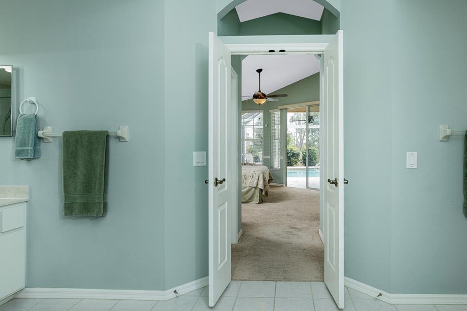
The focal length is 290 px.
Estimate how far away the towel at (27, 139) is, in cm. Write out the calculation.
Edges: (27, 113), (27, 159)
True span ≈ 36.0 cm
Span in pixels = 159 − 113 = 46 px
Depth = focal length × true span / span in pixels = 290 × 36.0 / 46 = 227.0 cm
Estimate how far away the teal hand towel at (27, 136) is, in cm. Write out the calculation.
Edges: (27, 113), (27, 160)
True span ≈ 36.0 cm
Span in pixels = 160 − 113 = 47 px
Depth = focal length × true span / span in pixels = 290 × 36.0 / 47 = 222.1 cm
